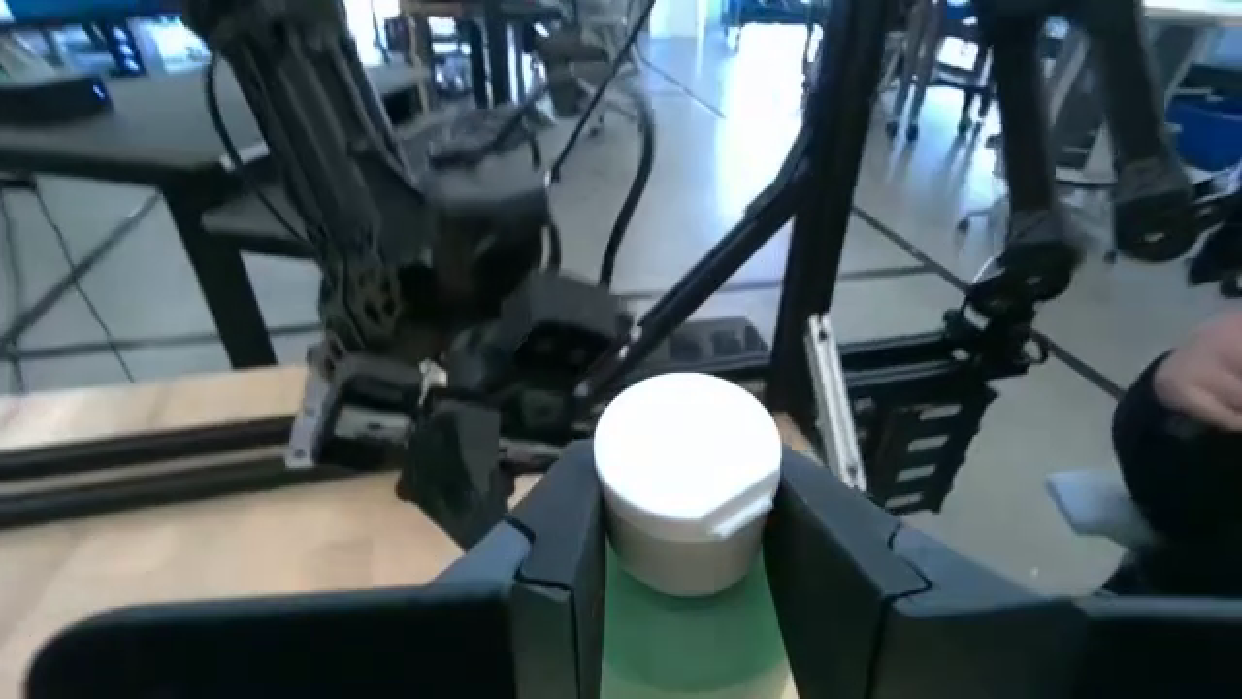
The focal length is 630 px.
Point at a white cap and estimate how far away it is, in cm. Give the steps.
Position in the image: (687, 437)
Opposite edges: (594, 457), (781, 457)
Size in pixels = 781 - 594 = 187 px
True size: about 2.7 cm
Depth = focal length * true size / size in pixels = 630 * 2.7 / 187 = 9.1 cm
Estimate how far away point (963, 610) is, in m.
0.05
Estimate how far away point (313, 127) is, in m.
0.37
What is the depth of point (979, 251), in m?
2.84
